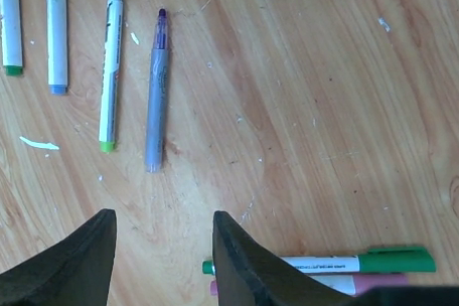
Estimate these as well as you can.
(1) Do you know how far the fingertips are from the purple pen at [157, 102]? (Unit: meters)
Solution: That's about 0.124 meters.
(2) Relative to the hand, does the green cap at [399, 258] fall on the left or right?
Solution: Should be right.
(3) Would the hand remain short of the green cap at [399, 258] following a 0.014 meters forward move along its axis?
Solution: yes
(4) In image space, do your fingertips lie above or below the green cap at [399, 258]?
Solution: The fingertips appear above the green cap at [399, 258] in the image.
